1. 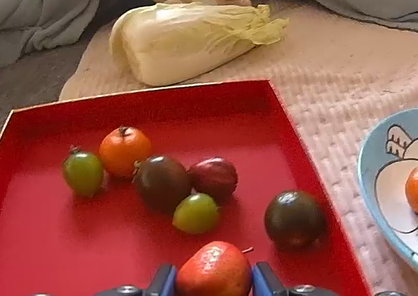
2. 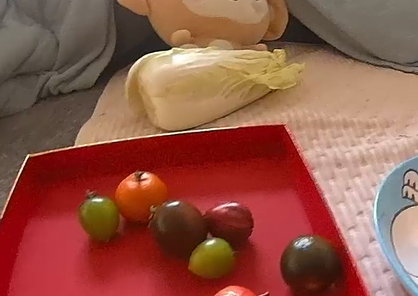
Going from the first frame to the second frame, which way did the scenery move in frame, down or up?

down

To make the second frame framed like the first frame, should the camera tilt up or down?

down

